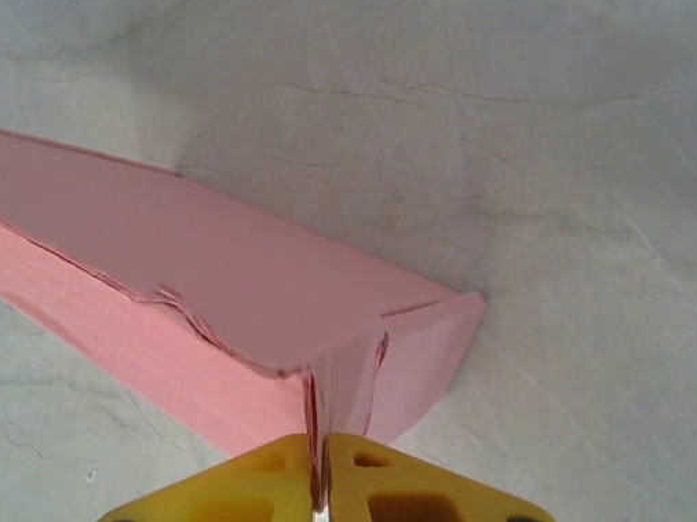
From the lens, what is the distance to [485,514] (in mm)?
65

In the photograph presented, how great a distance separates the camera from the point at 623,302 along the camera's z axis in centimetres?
18.4

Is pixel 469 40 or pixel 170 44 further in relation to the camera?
pixel 170 44

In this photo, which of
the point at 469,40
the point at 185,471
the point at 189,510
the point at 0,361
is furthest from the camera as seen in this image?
the point at 0,361

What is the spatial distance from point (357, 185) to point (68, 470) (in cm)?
21.8

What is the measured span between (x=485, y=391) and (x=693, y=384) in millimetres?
64

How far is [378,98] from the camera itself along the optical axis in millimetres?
216

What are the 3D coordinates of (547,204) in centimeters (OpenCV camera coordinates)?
(6.9, -2.0, 19.3)

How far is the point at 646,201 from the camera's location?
182 millimetres

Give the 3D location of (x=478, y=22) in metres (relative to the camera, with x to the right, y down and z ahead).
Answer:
(0.048, -0.088, 0.202)

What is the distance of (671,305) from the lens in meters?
0.179

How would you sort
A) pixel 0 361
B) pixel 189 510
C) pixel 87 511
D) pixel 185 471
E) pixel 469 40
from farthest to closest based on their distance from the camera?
pixel 0 361 > pixel 87 511 > pixel 185 471 > pixel 469 40 > pixel 189 510

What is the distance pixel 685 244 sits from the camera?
0.178 m

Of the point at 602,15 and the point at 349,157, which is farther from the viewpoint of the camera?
the point at 349,157

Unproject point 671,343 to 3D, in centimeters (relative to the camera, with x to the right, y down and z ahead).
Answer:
(10.3, 2.6, 17.9)

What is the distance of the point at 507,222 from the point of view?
198 mm

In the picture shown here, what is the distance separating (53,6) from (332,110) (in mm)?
186

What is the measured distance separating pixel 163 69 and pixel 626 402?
240 mm

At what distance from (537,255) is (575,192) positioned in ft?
0.081

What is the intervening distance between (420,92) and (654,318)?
0.113m

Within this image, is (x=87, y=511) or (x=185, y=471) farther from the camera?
(x=87, y=511)

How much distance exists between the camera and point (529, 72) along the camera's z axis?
0.195 meters

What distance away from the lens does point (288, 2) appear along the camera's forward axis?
0.231 m
